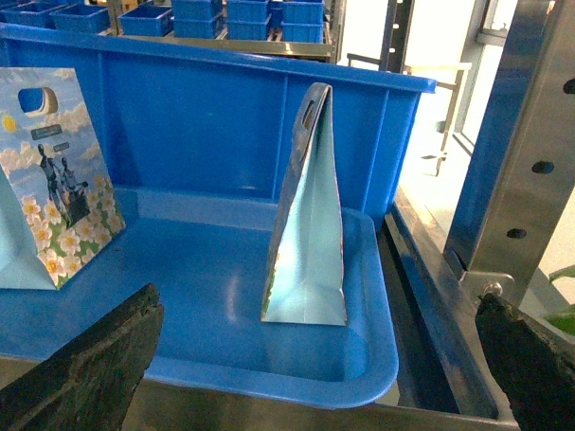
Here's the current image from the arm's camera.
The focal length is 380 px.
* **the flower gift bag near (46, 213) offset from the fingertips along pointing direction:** 16.5 centimeters
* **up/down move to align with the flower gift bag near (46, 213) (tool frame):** 7.2 centimeters down
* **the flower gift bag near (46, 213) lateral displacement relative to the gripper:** 18.9 centimeters left
